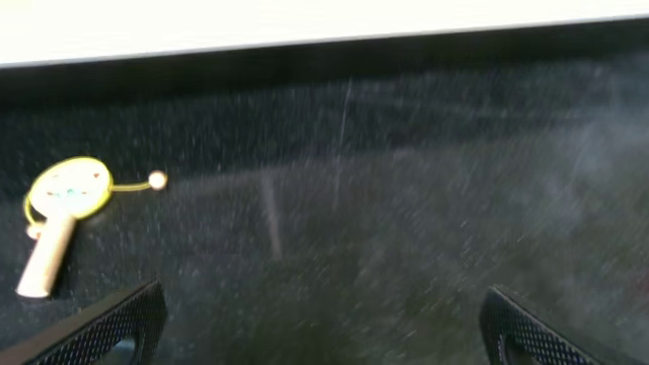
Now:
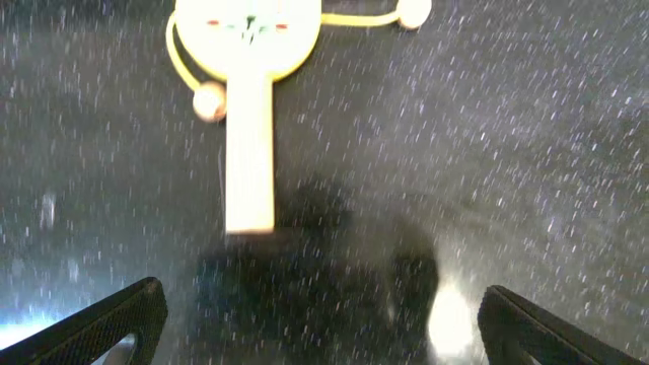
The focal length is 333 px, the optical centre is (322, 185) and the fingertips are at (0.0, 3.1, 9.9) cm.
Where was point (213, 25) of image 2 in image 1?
[49, 195]
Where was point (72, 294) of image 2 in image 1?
out of view
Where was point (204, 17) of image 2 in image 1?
[45, 191]
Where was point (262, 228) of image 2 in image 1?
[42, 295]
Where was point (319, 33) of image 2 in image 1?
[112, 195]
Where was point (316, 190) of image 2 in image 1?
[89, 274]
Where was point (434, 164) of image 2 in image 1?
[160, 255]
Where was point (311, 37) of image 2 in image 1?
[100, 197]
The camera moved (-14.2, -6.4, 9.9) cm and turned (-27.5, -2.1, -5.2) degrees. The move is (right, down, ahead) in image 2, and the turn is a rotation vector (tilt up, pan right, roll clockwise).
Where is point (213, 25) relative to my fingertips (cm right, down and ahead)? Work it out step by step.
In image 1: (49, 195)
Lens distortion: small
Without the rotation = (49, 195) rotated by (27.5, 2.1, 5.2) degrees = (44, -2)
Shift in x = 44 - 213 = -169 px
Pixels from centre = 44 - 322 = -278 px
Depth = (focal length * move right - pixels from centre * move ahead) / shift = (333 * (-14.2) - (-278) * 9.9) / (-169) = (-4728.6 - (-2752.2)) / (-169) = -1976.4 / (-169) = 11.7 cm
Right of the camera = (x - centre x) * depth / focal length = (213 - 322) * 11.7 / 333 = -3.8 cm
Down from the camera = (y - centre y) * depth / focal length = (25 - 185) * 11.7 / 333 = -5.6 cm
From the fingertips = (right, down, depth) - fingertips = (-3.8, -5.6, 11.7) - (0.0, 3.1, 9.9) = (-3.8, -8.7, 1.8) cm
Would closing now pinch that exact spot? no
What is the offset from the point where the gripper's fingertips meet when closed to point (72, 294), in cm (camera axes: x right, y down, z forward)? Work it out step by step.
In image 1: out of view, so can't triangulate
Depth by eye ~ 11.3 cm
Right of the camera = (x - centre x) * depth / focal length = (72 - 322) * 11.3 / 333 = -8.5 cm
Down from the camera = (y - centre y) * depth / focal length = (294 - 185) * 11.3 / 333 = 3.7 cm
From the fingertips = (right, down, depth) - fingertips = (-8.5, 3.7, 11.3) - (0.0, 3.1, 9.9) = (-8.5, 0.6, 1.4) cm
Would closing now pinch that exact spot? no
